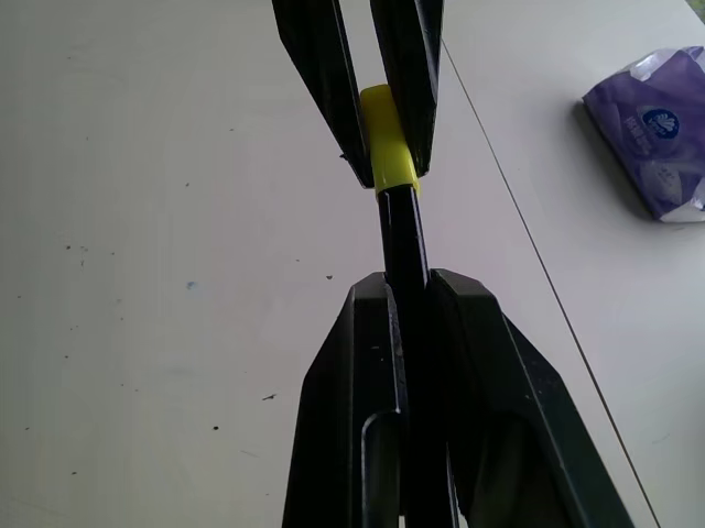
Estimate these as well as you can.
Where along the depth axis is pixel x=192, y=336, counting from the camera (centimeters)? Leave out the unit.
18.5
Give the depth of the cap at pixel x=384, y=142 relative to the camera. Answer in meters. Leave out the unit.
0.105
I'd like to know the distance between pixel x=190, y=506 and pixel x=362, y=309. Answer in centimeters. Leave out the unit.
12.5
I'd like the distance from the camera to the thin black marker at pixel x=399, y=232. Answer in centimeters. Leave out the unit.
9.7
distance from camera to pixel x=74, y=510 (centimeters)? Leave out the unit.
14.3
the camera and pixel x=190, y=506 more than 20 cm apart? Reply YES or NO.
NO
